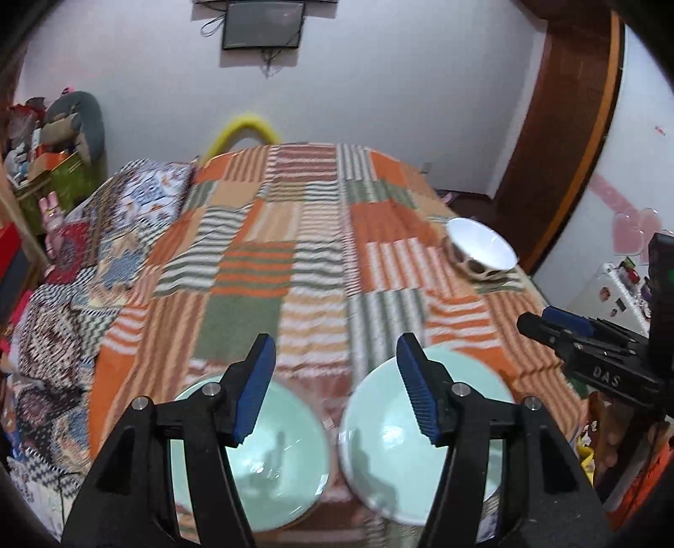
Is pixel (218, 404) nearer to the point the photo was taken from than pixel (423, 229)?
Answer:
Yes.
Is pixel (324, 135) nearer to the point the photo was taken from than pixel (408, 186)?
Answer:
No.
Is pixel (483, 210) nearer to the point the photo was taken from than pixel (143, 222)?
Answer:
No.
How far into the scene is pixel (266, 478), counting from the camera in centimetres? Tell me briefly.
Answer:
Around 17.6 centimeters.
